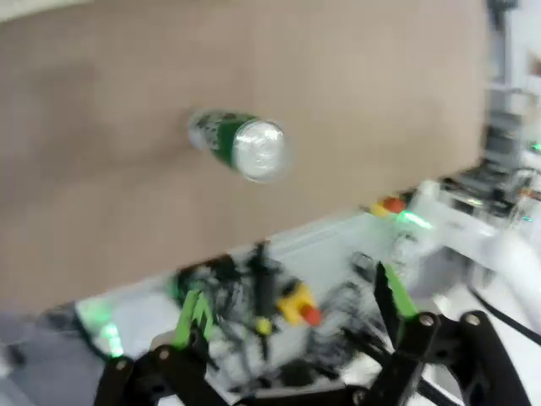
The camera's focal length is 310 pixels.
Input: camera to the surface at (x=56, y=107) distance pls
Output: It's roughly 9.7 inches from the lens.
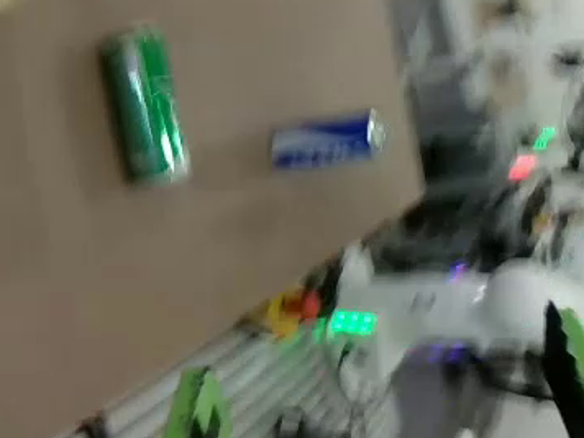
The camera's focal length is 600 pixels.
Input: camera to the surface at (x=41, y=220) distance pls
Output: It's roughly 16.9 inches from the lens.
